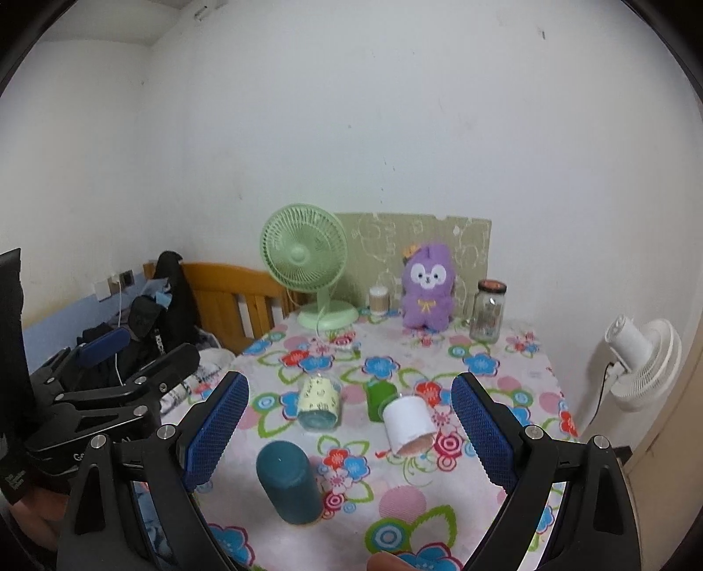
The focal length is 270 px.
how far is it the point at [414, 514] to the point at [163, 240]
(in cm)
Answer: 137.3 centimetres.
What's the distance to the point at [163, 240] from the camera position? (in cm)
Answer: 105.0 centimetres.
How far off is the point at [414, 514] from whoever took this picture? (in cm)
Answer: 24.2 centimetres.
